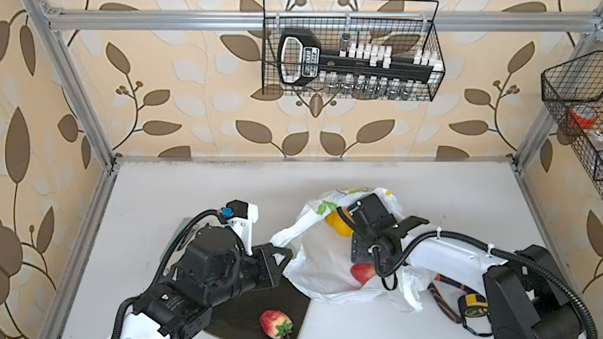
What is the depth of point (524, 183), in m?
1.231
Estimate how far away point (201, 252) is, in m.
0.564
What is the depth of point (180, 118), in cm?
115.6
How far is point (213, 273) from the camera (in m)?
0.594
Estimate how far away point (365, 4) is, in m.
0.922
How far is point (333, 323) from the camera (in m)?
0.921
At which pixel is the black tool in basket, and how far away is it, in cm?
(300, 61), 86.2 cm
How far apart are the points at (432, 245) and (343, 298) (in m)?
0.278
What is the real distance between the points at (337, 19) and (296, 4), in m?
0.095
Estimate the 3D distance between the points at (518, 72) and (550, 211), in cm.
39.0
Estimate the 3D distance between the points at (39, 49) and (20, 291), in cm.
52.7
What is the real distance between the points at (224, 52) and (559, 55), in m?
0.783
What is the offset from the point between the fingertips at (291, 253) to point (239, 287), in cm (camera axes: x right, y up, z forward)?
-7.9, -3.7, -11.6
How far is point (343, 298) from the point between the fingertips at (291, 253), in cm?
17.6
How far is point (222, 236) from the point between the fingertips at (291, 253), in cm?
20.1
